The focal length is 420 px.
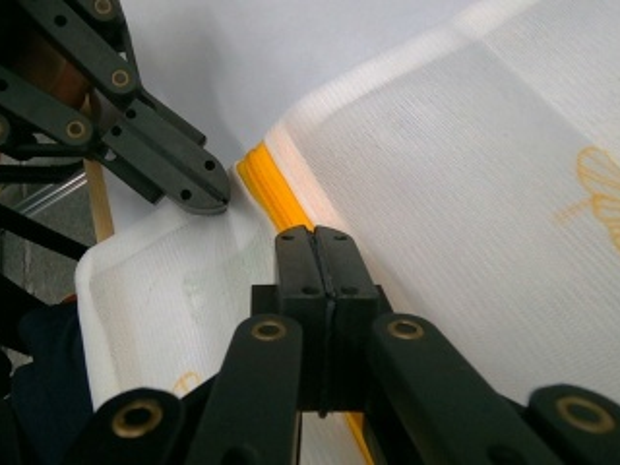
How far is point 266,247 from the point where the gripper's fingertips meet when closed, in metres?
0.021

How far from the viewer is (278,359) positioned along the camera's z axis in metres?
0.061

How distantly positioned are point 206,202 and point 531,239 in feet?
0.288

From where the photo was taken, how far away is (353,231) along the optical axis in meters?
0.123

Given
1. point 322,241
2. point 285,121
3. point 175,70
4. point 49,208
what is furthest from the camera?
point 49,208

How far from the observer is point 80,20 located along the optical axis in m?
0.115

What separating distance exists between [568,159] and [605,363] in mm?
51

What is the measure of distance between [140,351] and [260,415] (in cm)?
9.3

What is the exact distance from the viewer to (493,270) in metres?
0.108

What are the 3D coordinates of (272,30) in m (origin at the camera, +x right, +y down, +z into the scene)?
(-0.016, -0.086, 0.178)

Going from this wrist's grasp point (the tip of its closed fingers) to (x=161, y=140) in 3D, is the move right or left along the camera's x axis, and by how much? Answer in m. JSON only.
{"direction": "left", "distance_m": 0.042}

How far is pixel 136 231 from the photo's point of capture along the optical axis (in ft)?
0.484

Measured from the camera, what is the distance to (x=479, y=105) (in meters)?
0.129

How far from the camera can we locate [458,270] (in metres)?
0.110

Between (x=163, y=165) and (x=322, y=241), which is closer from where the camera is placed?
(x=322, y=241)

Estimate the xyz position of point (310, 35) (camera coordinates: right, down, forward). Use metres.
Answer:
(0.000, -0.079, 0.170)

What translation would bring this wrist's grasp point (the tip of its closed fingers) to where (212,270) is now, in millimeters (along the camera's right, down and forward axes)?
(-31, 6, 21)

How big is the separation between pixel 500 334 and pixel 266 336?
6.1cm

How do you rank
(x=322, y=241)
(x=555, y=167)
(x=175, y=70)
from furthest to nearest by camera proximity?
(x=175, y=70)
(x=555, y=167)
(x=322, y=241)

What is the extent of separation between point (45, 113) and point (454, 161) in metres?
0.115

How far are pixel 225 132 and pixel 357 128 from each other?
0.177 feet

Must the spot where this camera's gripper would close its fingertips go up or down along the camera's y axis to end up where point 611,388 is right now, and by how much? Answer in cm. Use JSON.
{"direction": "down", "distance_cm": 2.6}

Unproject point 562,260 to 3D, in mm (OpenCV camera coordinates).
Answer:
(59, 7, 104)

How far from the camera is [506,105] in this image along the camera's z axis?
12.7cm

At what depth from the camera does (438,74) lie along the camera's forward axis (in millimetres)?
139

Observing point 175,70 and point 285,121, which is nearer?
point 285,121

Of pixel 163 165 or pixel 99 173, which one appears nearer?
pixel 163 165
